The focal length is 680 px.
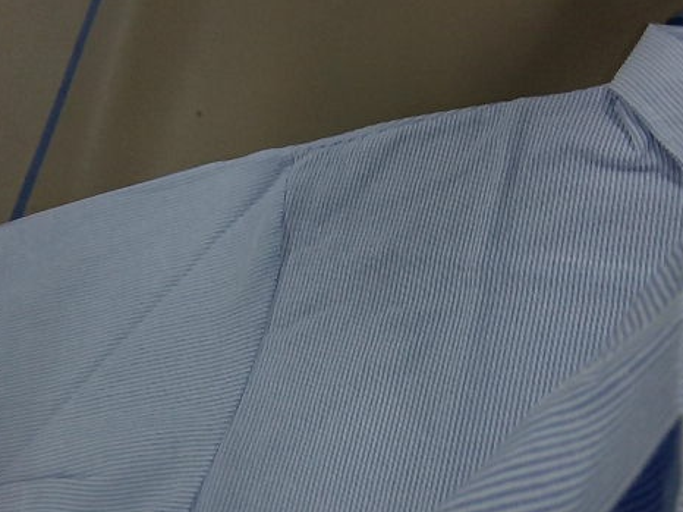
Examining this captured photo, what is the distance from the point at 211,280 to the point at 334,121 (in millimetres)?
119

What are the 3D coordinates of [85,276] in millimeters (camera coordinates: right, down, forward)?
(-158, 13, 420)

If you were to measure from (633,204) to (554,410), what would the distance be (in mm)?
188

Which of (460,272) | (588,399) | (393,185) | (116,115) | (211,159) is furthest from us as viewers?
(116,115)

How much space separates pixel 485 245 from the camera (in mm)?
343

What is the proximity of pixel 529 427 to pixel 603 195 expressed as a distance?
0.641 ft

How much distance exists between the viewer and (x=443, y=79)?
1.277ft

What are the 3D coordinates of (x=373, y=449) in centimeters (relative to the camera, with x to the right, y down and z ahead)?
(1.5, 9.3, 32.6)

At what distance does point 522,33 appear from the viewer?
0.383m

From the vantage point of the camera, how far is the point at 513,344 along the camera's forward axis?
0.323m

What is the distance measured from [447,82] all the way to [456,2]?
56mm

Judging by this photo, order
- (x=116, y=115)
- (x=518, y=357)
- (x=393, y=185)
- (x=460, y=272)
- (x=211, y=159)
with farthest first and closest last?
(x=116, y=115) → (x=211, y=159) → (x=393, y=185) → (x=460, y=272) → (x=518, y=357)

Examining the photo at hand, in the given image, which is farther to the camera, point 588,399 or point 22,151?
point 22,151

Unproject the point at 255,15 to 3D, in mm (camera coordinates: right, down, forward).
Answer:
(-57, -161, 453)

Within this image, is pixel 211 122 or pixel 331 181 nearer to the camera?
pixel 331 181

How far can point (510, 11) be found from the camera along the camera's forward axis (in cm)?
39.1

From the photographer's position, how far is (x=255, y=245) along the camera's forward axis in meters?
0.389

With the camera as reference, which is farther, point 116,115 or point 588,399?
point 116,115

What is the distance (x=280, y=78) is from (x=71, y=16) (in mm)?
199

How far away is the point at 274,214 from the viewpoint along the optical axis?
391 mm

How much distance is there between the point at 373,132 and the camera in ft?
1.280

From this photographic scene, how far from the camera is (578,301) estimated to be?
1.054 feet

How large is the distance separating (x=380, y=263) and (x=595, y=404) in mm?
195
